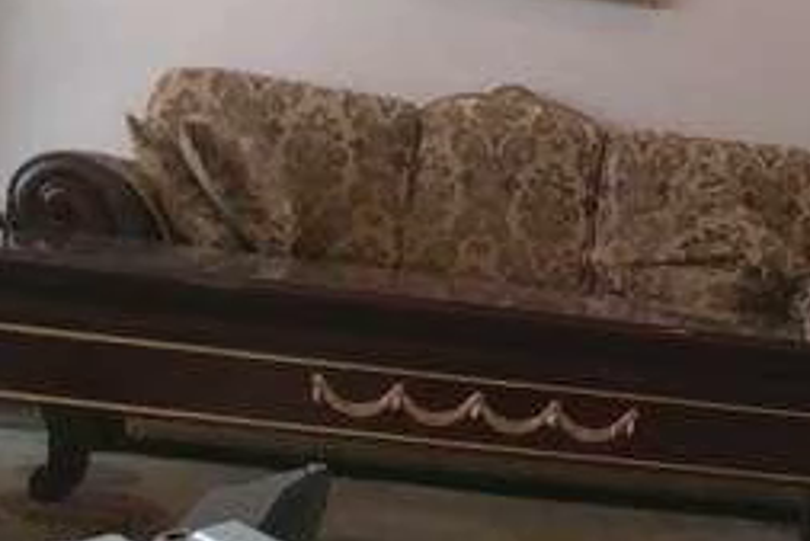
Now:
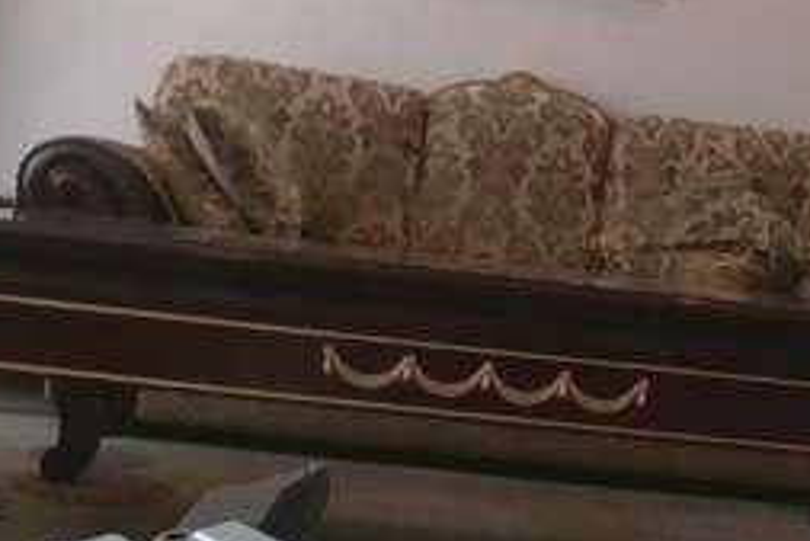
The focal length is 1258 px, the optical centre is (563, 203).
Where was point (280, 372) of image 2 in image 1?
[270, 401]
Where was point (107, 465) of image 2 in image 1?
[97, 484]
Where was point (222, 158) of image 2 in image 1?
[213, 172]
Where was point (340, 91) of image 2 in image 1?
[333, 104]
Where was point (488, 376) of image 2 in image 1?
[477, 405]
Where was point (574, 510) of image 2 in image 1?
[564, 529]
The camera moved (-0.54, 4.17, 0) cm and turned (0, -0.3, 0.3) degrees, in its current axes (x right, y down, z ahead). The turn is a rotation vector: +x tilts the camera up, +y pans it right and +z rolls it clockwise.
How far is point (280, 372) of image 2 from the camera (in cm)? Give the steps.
Same point in image 1: (270, 401)
Lens distortion: small
With the camera's turn undone = (270, 401) rotated by (0, 0.3, -0.3) degrees = (278, 402)
Disparity in y = 402 - 372 = 30 px
Pixels from centre = 402 - 203 = 199 px
Depth = (focal length * move down - pixels from centre * move ahead) / disparity = (1258 * 4.17 - 199 * 0) / 30 = (5245.86 - 0) / 30 = 5245.86 / 30 = 174.9 cm
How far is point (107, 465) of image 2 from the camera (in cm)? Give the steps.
Same point in image 1: (97, 484)
Lens distortion: small
With the camera's turn undone = (97, 484) rotated by (0, 0.3, -0.3) degrees = (106, 486)
Disparity in y = 486 - 465 = 21 px
Pixels from centre = 486 - 203 = 283 px
Depth = (focal length * move down - pixels from centre * move ahead) / disparity = (1258 * 4.17 - 283 * 0) / 21 = (5245.86 - 0) / 21 = 5245.86 / 21 = 249.8 cm
